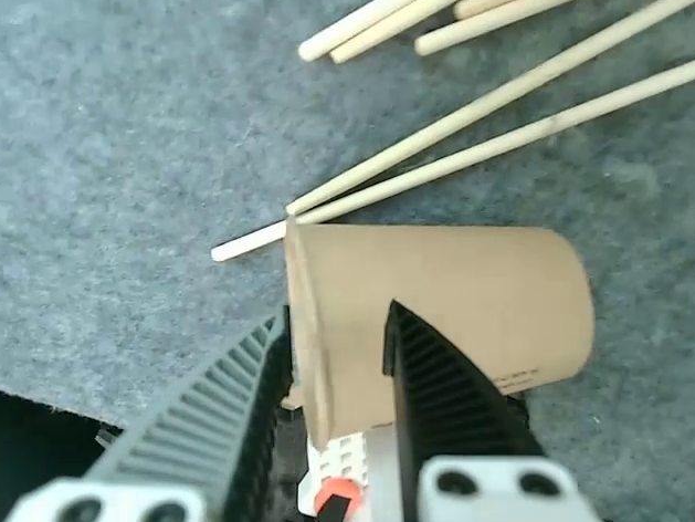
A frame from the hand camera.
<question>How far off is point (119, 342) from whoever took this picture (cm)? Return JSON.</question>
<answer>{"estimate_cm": 20}</answer>
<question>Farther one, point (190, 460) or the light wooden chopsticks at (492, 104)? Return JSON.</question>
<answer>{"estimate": "light wooden chopsticks at (492, 104)"}</answer>
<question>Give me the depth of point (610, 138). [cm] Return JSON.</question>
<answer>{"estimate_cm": 17}</answer>
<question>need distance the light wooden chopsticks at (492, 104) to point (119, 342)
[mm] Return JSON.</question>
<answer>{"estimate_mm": 168}</answer>
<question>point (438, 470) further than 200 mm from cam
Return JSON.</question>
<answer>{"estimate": false}</answer>
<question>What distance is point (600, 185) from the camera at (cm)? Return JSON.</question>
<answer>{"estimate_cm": 18}</answer>
